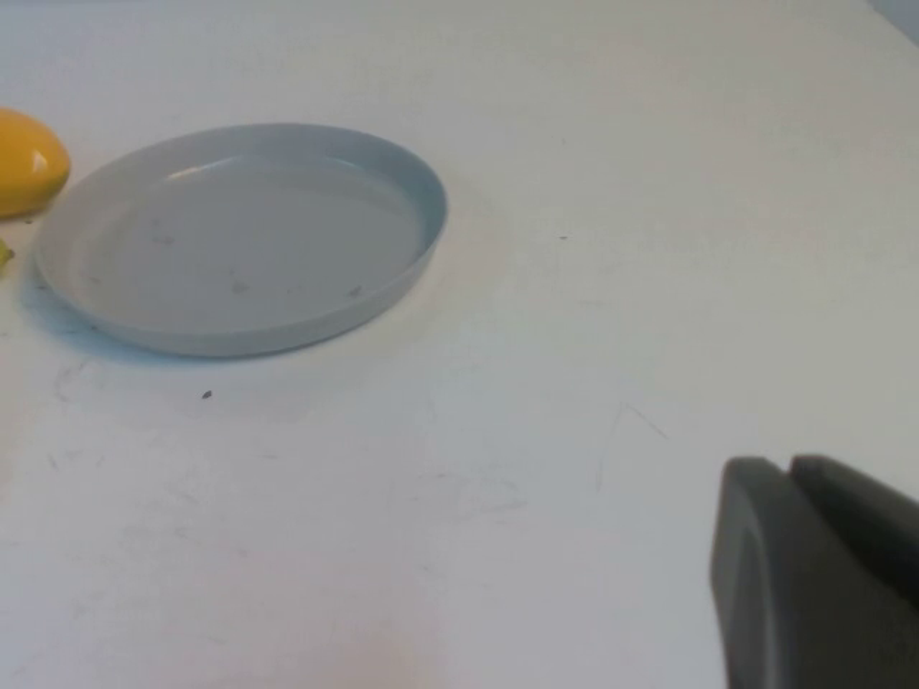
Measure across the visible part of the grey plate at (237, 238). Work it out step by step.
Physical size ≈ 18.9 cm
Opposite edges: (37, 264), (445, 219)
Size in pixels = √((445 - 37)² + (264 - 219)²) = 410 px
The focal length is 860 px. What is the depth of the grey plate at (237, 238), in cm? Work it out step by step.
Distance from the camera = focal length · physical size / size in pixels = 860 · 18.9 / 410 = 39.6 cm
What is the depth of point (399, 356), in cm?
36.1
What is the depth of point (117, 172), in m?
0.453
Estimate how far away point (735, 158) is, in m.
0.499
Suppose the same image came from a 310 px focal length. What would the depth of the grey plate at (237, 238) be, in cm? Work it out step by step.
Distance from the camera = focal length · physical size / size in pixels = 310 · 18.9 / 410 = 14.3 cm
